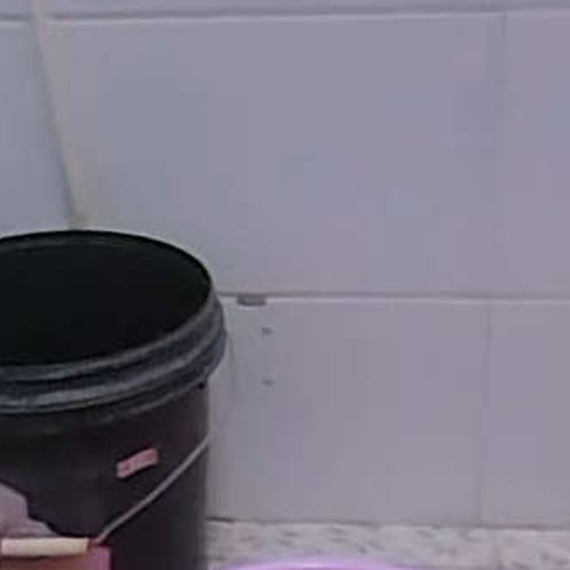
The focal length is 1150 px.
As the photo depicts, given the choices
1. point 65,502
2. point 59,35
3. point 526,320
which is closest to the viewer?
point 65,502

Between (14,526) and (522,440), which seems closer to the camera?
(14,526)

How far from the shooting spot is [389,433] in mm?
1407

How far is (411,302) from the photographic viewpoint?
1257mm

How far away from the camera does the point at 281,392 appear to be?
1330mm

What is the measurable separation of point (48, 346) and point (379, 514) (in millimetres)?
482

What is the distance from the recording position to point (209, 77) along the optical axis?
1.25m

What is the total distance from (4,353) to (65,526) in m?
0.28

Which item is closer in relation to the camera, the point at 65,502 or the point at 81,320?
the point at 65,502

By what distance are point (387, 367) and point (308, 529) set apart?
0.22 meters

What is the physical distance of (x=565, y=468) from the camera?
4.849 feet

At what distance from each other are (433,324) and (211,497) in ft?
1.09

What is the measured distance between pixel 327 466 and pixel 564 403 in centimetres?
29.8

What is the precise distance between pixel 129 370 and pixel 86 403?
0.04 metres

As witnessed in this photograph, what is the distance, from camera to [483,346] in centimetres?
133.7

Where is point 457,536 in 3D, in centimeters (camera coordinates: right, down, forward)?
(20.0, 29.1, 135.2)

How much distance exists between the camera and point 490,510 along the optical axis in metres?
1.50

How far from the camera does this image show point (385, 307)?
1.27 m

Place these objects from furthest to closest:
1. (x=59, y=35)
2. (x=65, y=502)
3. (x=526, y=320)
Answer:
(x=526, y=320)
(x=59, y=35)
(x=65, y=502)

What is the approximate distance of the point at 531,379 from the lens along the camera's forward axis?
1396 mm

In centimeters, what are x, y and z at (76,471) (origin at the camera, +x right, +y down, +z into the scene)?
(-18.2, 16.2, 99.7)

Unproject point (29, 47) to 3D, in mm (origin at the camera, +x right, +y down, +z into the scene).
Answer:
(-275, -256, 1224)

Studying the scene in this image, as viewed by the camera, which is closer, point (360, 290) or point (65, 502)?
point (65, 502)
